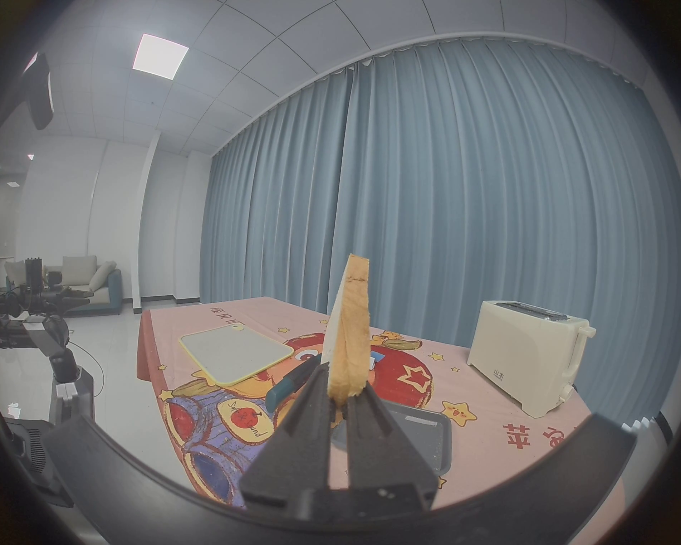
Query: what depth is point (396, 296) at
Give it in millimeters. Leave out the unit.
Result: 1048
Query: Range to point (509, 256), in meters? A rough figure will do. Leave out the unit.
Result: 0.72
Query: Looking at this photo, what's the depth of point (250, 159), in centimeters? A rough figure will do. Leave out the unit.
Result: 199
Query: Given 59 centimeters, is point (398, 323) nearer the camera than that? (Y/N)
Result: N.
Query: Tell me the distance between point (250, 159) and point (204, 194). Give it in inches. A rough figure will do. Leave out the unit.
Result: 68
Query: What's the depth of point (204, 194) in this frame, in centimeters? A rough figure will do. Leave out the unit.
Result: 290
